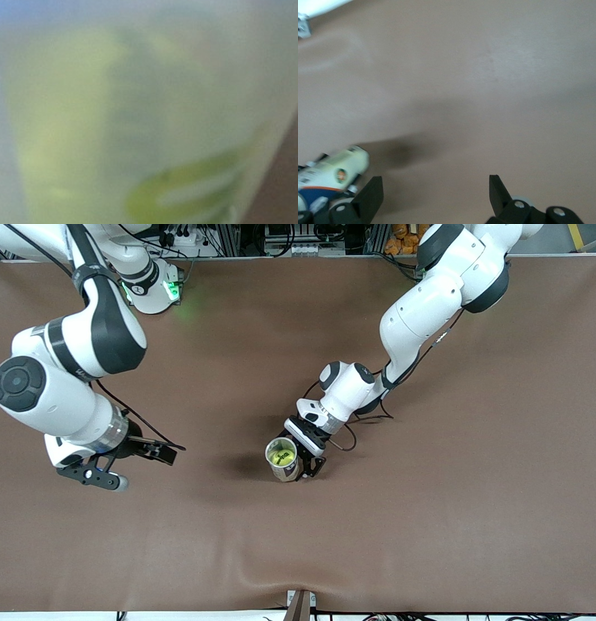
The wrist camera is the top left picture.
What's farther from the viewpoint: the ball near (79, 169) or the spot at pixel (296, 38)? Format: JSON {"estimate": "spot at pixel (296, 38)"}
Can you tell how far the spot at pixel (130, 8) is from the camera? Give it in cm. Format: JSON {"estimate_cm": 11.2}
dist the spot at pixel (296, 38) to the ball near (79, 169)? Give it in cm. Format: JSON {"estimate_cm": 17.8}
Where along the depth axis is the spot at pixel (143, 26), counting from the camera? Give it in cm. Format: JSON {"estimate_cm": 11.4}
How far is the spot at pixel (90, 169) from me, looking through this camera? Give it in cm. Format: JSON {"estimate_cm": 11.5}
